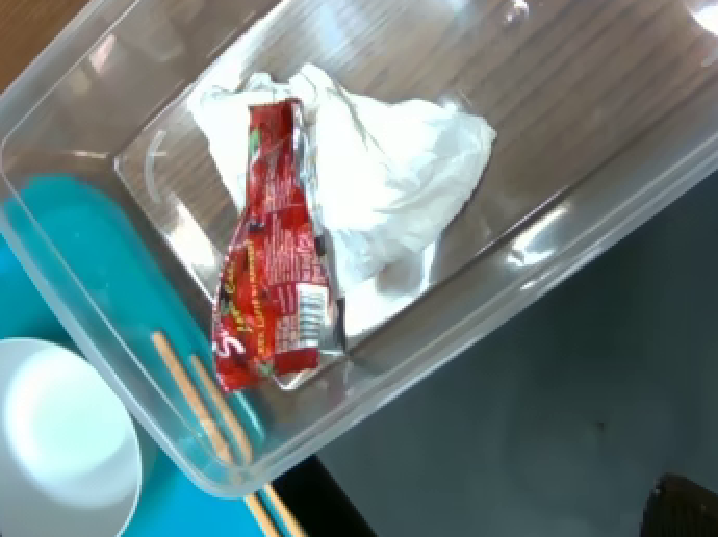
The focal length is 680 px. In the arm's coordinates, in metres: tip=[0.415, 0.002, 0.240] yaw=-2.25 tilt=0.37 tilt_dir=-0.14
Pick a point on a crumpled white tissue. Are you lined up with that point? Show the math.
Crumpled white tissue: pixel (381, 182)
Spot straight below the gripper: (416, 278)
Error right in the picture ≈ -0.016 m
Error up in the picture ≈ 0.048 m
Picture right, in the arm's axes = (cos(yaw), sin(yaw)) = (cos(-2.25), sin(-2.25)) = (-0.628, -0.778)
Picture up, in the arm's axes = (-sin(yaw), cos(yaw)) = (0.778, -0.628)
Move = error right · picture right + error up · picture up = -0.016 · (-0.628, -0.778) + 0.048 · (0.778, -0.628) = (0.047, -0.018) m
Goal = tip + move = (0.415, 0.002) + (0.047, -0.018) = (0.462, -0.016) m
Distance to move = √(0.047² + (-0.018)²) = 0.050 m
Lined up (within 0.02 m)? 0.050 ≥ 0.02, so no
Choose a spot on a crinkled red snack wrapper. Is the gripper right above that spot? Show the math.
Crinkled red snack wrapper: pixel (275, 275)
Spot straight below the gripper: (416, 278)
Error right in the picture ≈ -0.064 m
Error up in the picture ≈ 0.003 m
Picture right, in the arm's axes = (cos(yaw), sin(yaw)) = (cos(-2.25), sin(-2.25)) = (-0.628, -0.778)
Picture up, in the arm's axes = (-sin(yaw), cos(yaw)) = (0.778, -0.628)
Move = error right · picture right + error up · picture up = -0.064 · (-0.628, -0.778) + 0.003 · (0.778, -0.628) = (0.043, 0.048) m
Goal = tip + move = (0.415, 0.002) + (0.043, 0.048) = (0.458, 0.050) m
Distance to move = √(0.043² + 0.048²) = 0.064 m
Lined up (within 0.02 m)? 0.064 ≥ 0.02, so no
